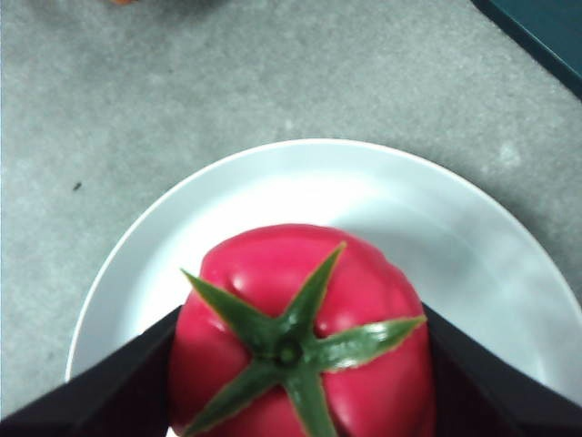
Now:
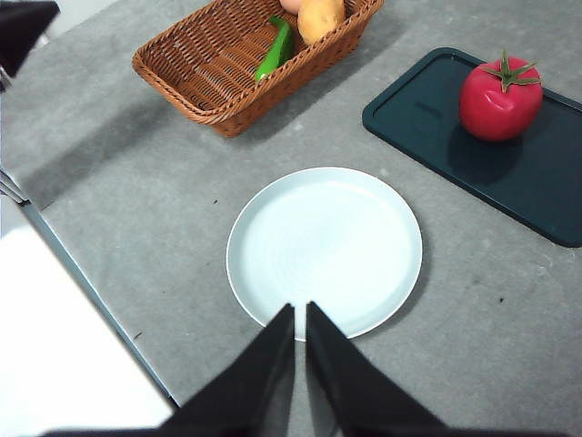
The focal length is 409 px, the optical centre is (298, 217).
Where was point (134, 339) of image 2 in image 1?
out of view
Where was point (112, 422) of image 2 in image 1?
out of view
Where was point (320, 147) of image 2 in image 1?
[339, 55]
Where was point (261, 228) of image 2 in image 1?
[168, 291]
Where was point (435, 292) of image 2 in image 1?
out of view
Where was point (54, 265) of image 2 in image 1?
out of view
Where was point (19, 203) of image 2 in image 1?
out of view
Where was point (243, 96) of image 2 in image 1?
out of view
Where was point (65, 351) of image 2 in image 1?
out of view
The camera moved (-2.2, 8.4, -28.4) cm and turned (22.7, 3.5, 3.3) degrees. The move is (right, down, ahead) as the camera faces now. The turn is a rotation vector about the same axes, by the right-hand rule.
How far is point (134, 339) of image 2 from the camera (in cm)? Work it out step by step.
In image 1: out of view, so can't triangulate
Depth by eye ≈ 39.0 cm
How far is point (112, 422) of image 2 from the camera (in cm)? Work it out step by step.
In image 1: out of view, so can't triangulate
Depth by eye ≈ 35.5 cm
